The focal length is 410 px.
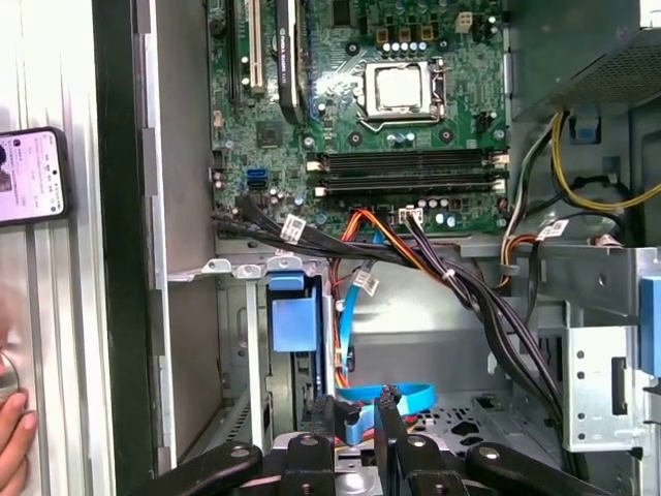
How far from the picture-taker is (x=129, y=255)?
18.7 cm

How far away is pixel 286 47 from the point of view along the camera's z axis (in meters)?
0.271

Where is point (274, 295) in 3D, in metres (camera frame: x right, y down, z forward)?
(-0.028, 0.021, 0.207)

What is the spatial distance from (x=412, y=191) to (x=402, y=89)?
0.276 ft

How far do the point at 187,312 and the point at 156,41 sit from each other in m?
0.169

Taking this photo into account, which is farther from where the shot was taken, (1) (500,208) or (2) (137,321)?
(1) (500,208)

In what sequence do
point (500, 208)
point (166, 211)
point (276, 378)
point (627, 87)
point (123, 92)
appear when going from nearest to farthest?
point (123, 92), point (276, 378), point (166, 211), point (627, 87), point (500, 208)

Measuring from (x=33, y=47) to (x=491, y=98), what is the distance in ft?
1.318

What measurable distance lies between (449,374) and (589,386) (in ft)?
0.563

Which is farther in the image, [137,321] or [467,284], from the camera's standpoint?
[467,284]

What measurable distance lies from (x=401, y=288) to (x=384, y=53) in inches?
7.82

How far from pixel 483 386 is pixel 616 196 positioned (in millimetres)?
198

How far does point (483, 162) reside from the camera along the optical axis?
0.331m

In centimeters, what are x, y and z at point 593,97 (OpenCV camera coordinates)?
(19.2, -11.4, 29.4)

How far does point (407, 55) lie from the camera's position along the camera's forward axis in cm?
33.6

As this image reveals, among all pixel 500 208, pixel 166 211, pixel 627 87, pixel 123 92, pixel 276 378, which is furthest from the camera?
pixel 500 208

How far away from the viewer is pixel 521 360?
23.8cm

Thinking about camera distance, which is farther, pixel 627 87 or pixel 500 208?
pixel 500 208

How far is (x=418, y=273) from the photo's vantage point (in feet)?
1.180

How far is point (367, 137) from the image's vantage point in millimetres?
339

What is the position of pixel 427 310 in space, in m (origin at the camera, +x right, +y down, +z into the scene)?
(0.086, 0.050, 0.361)

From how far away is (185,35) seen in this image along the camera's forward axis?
0.944 ft

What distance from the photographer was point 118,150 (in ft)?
0.608
